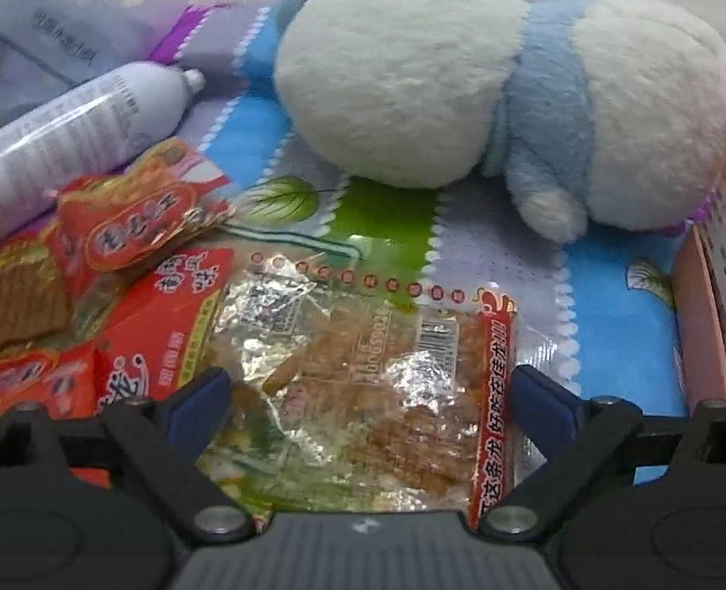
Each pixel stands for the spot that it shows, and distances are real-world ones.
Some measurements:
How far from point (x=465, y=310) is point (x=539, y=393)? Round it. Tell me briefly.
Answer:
Somewhere around 0.06 metres.
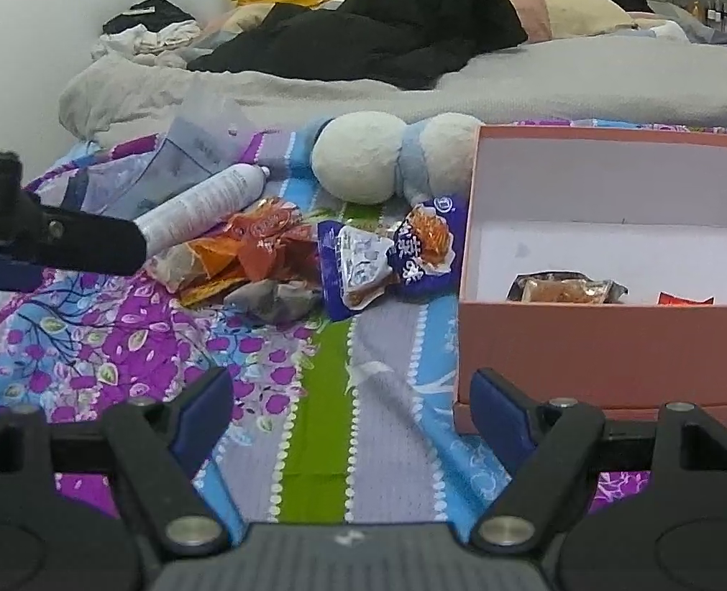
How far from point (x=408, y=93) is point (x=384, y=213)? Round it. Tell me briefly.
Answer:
Somewhere around 0.29 metres.
